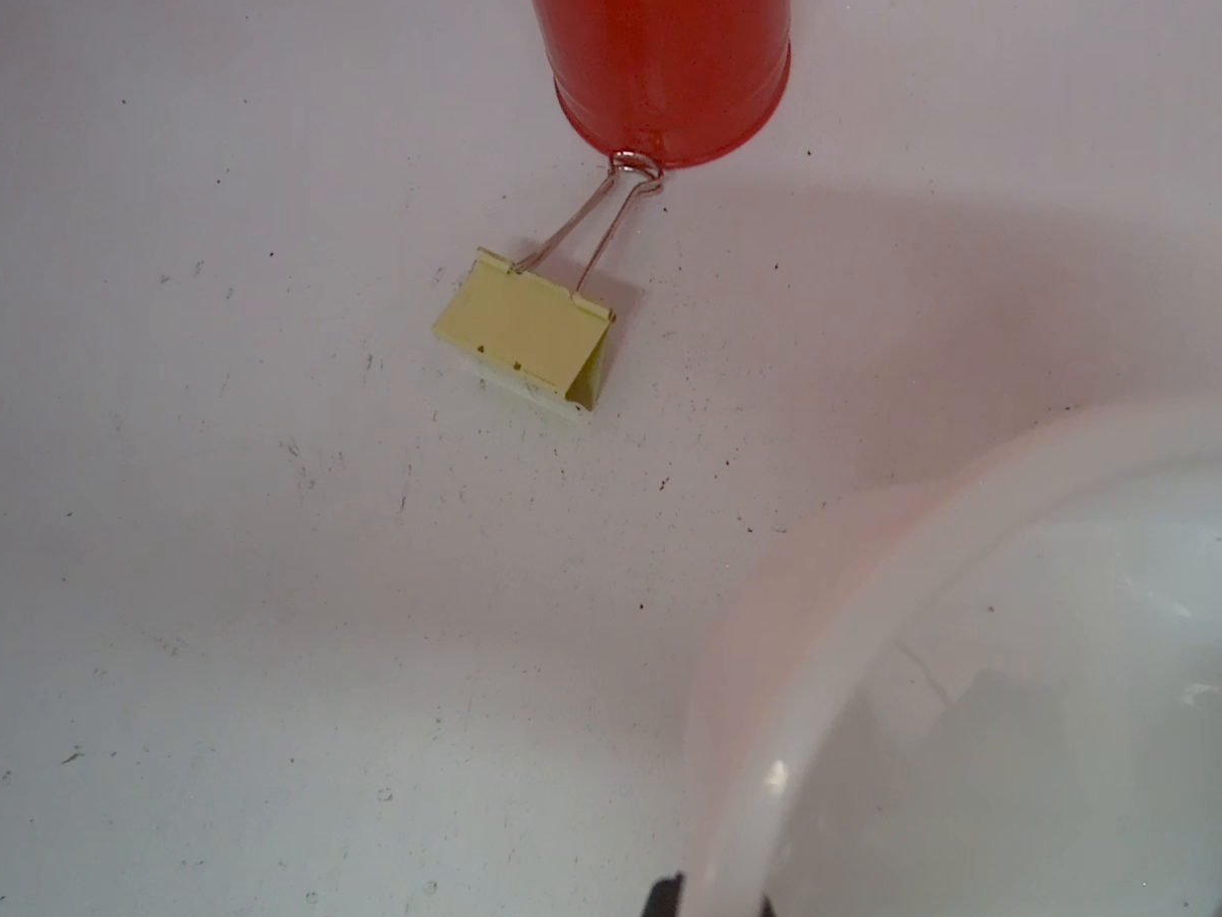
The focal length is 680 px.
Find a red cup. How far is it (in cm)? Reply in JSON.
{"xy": [667, 22], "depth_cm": 20.6}
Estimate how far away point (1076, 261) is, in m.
0.232
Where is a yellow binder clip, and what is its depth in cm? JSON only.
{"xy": [526, 329], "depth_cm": 21.3}
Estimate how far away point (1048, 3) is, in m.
0.259
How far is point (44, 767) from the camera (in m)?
0.215
